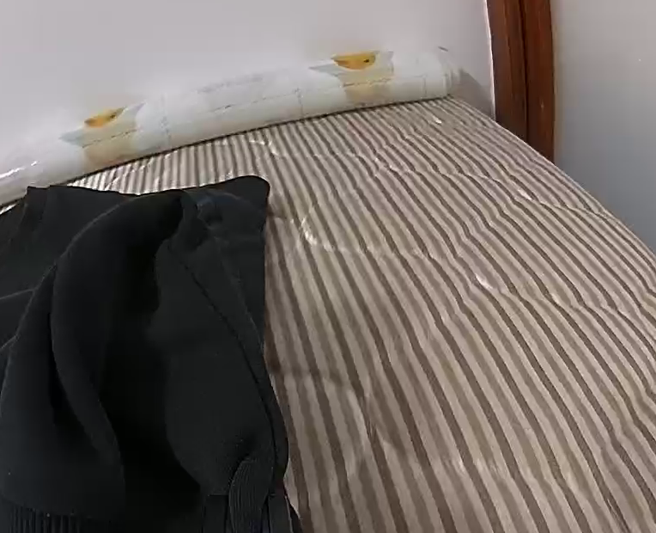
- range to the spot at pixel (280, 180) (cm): 40.5
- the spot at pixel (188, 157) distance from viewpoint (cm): 47.2
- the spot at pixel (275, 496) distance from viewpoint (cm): 10.5
